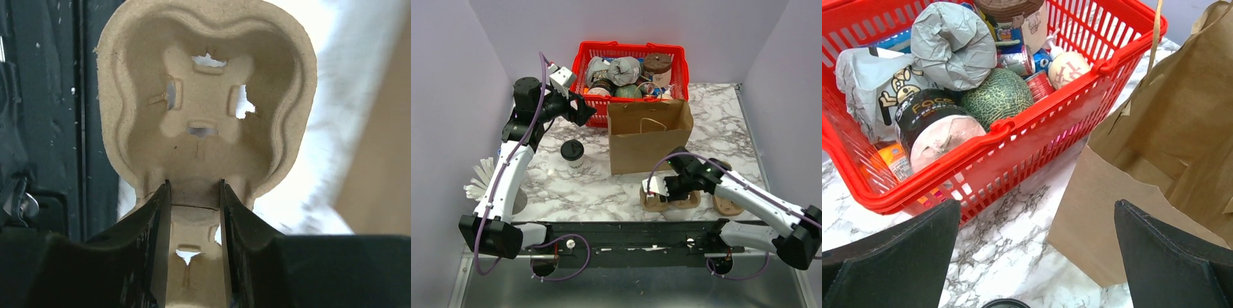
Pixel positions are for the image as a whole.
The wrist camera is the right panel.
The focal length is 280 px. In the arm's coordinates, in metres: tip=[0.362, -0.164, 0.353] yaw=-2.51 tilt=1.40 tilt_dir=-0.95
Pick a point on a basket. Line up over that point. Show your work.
Basket: pixel (1011, 147)
Where the gripper would land: (1032, 288)
Gap right in the image: about -0.033 m
Gap up in the image: about 0.145 m
Image right, in the arm's axes = (cos(yaw), sin(yaw)) = (cos(-2.51), sin(-2.51)) = (-0.807, -0.590)
Image up, in the arm's axes = (-sin(yaw), cos(yaw)) = (0.590, -0.807)
Move = gap right * image right + gap up * image up = -0.033 * (-0.807, -0.590) + 0.145 * (0.590, -0.807) = (0.112, -0.098) m
Target = tip + move = (0.362, -0.164) + (0.112, -0.098) = (0.474, -0.262) m
Distance to move = sqrt(0.112^2 + (-0.098)^2) = 0.149 m
Lined up before the move (within 0.02 m)? 0.149 >= 0.02, so no
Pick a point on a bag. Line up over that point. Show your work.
Bag: pixel (1186, 140)
Where the gripper would land: (1032, 288)
Gap right in the image: about 0.247 m
Gap up in the image: about 0.212 m
Image right, in the arm's axes = (cos(yaw), sin(yaw)) = (cos(-2.51), sin(-2.51)) = (-0.807, -0.590)
Image up, in the arm's axes = (-sin(yaw), cos(yaw)) = (0.590, -0.807)
Move = gap right * image right + gap up * image up = 0.247 * (-0.807, -0.590) + 0.212 * (0.590, -0.807) = (-0.074, -0.317) m
Target = tip + move = (0.362, -0.164) + (-0.074, -0.317) = (0.288, -0.481) m
Distance to move = sqrt((-0.074)^2 + (-0.317)^2) = 0.326 m
Lined up before the move (within 0.02 m)? 0.326 >= 0.02, so no
